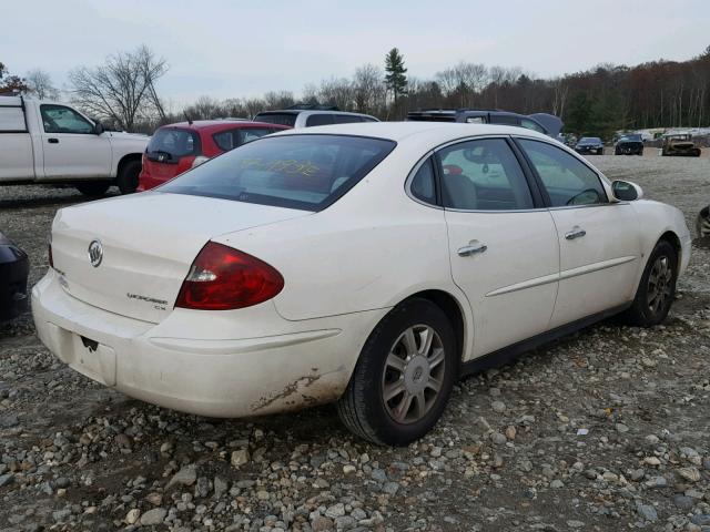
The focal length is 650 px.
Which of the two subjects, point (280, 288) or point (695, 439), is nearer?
point (280, 288)

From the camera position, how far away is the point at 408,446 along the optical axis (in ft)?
9.76

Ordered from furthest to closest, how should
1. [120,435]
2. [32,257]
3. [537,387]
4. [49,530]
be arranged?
[32,257]
[537,387]
[120,435]
[49,530]

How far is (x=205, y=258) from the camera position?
2381mm

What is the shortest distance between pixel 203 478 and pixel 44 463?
73 cm

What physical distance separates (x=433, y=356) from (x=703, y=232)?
19.8 ft

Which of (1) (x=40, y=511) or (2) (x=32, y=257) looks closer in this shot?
(1) (x=40, y=511)

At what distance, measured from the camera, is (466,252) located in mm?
3025

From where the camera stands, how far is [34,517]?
246 cm

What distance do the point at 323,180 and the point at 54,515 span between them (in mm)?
1744

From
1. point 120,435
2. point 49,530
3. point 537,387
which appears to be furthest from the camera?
point 537,387

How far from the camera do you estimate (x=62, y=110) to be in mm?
11117

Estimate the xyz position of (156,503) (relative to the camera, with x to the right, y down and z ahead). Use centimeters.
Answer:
(-77, 93, 253)

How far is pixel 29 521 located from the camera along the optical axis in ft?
7.97

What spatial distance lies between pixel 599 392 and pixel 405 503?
157cm

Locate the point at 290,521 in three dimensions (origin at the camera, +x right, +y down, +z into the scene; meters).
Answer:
(-0.24, 0.96, 2.43)

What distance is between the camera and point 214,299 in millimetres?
2367

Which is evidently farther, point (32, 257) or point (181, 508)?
point (32, 257)

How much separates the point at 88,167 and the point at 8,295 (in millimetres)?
7712

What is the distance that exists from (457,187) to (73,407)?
226 cm

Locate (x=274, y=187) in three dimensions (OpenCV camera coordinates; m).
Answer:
(-0.37, -0.36, 3.00)

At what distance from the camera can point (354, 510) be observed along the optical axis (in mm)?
2494

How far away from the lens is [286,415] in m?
3.23
